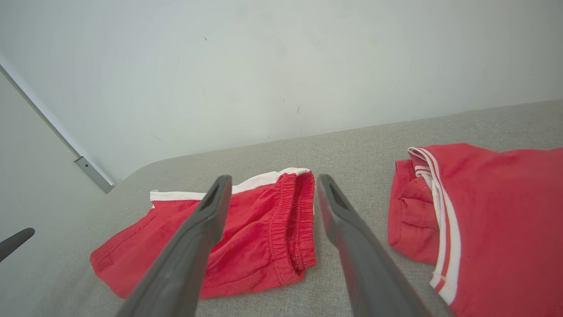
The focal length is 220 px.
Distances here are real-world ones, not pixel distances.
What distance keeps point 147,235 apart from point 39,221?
799mm

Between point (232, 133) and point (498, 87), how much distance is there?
66.0 centimetres

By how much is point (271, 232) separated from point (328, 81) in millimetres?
426

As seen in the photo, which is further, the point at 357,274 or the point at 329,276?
the point at 329,276

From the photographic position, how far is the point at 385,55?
458mm

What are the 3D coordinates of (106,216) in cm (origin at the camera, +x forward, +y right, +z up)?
(46.5, -37.3, -12.3)

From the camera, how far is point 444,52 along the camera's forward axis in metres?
0.422

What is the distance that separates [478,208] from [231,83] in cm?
57.3

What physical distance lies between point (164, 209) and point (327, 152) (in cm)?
26.9

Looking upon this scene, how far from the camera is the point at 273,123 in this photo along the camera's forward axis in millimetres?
634

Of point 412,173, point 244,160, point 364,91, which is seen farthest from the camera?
point 364,91

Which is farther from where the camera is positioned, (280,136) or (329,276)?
(280,136)

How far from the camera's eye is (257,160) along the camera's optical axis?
41.7cm

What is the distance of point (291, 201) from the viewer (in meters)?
0.229

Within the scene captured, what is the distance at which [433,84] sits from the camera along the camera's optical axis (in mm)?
460

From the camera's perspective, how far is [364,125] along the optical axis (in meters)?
0.559

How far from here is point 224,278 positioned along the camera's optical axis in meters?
0.218

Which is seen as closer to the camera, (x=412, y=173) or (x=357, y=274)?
(x=357, y=274)

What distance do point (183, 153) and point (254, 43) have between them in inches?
19.43

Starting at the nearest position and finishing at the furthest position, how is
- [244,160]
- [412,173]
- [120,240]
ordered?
1. [412,173]
2. [120,240]
3. [244,160]

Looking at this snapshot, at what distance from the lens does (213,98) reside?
0.642 m

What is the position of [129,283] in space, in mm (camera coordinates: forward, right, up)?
(243, -169, -141)

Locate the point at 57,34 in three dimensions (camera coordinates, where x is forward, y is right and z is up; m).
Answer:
(0.638, -0.685, 0.389)
